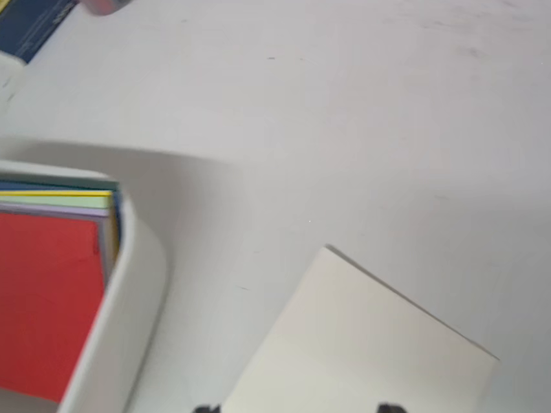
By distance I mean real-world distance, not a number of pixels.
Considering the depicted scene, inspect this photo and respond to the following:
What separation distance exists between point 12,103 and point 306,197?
1.077 ft

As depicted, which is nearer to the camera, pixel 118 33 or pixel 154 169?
pixel 154 169

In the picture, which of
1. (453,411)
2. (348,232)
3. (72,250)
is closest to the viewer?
(453,411)

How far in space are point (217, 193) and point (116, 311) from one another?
0.11 m

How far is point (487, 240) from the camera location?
0.25 metres

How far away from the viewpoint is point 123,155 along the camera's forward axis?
360mm

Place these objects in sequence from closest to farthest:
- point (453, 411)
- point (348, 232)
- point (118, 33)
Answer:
point (453, 411), point (348, 232), point (118, 33)

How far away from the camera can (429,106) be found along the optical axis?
0.29 metres

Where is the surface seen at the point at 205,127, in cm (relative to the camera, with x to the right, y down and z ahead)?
(-5.5, -6.0, 34.7)

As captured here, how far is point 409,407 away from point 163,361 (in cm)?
14.7

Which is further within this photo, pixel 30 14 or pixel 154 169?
pixel 30 14

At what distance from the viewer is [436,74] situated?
0.30 metres

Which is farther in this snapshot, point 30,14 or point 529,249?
point 30,14

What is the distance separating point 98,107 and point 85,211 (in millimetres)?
178

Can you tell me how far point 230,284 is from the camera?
284 millimetres

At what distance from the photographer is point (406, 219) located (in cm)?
26.7

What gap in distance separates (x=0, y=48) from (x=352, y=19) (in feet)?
1.24

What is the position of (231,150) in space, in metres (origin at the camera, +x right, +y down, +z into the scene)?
(-0.033, -0.040, 0.329)

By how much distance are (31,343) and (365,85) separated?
0.895 feet

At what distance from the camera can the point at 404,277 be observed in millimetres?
254

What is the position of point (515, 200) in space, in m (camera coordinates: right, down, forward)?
(0.142, -0.004, 0.253)

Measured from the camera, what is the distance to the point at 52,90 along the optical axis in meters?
0.42

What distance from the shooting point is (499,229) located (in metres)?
0.25
